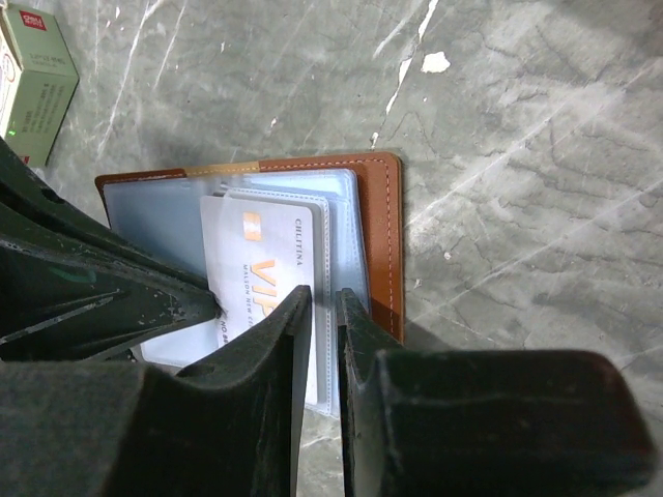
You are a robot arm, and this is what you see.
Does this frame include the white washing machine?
no

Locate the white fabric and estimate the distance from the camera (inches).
not in this picture

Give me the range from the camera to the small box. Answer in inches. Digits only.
10.4

